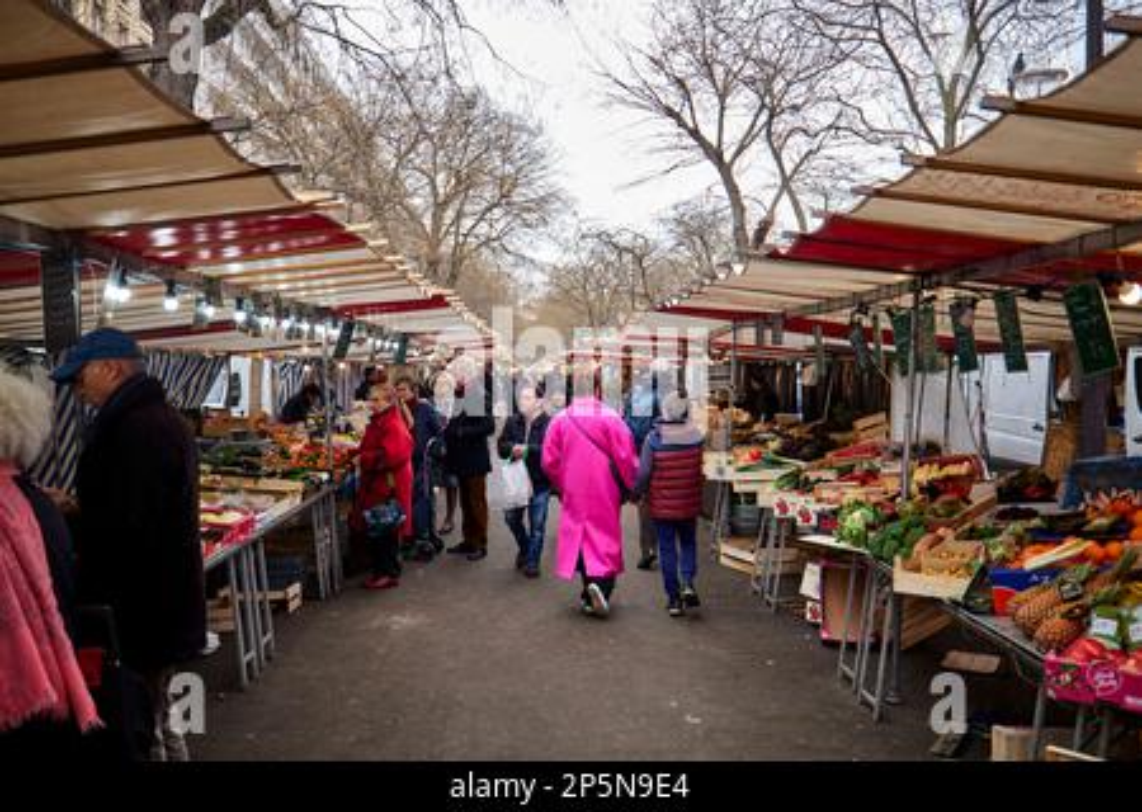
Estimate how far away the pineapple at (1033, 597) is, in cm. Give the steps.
Edges: (1006, 610), (1057, 594)
Actual size ~ 23.4 cm
Size in the image = sqrt((1057 - 1006)**2 + (610 - 594)**2) = 53 px
Focal length ~ 880 px
Depth = focal length * actual size / size in the image = 880 * 23.4 / 53 = 388.5 cm
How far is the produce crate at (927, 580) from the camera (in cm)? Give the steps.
Edges: (892, 570), (968, 588)
Actual size ~ 39.1 cm
Size in the image = sqrt((968 - 892)**2 + (588 - 570)**2) = 78 px
Depth = focal length * actual size / size in the image = 880 * 39.1 / 78 = 441.1 cm
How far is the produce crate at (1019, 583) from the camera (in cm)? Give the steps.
Edges: (988, 572), (1059, 572)
Actual size ~ 33.1 cm
Size in the image = 1059 - 988 = 71 px
Depth = focal length * actual size / size in the image = 880 * 33.1 / 71 = 410.3 cm
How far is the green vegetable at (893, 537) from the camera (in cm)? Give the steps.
Edges: (873, 555), (923, 519)
Actual size ~ 35.8 cm
Size in the image = sqrt((923 - 873)**2 + (555 - 519)**2) = 62 px
Depth = focal length * actual size / size in the image = 880 * 35.8 / 62 = 508.1 cm
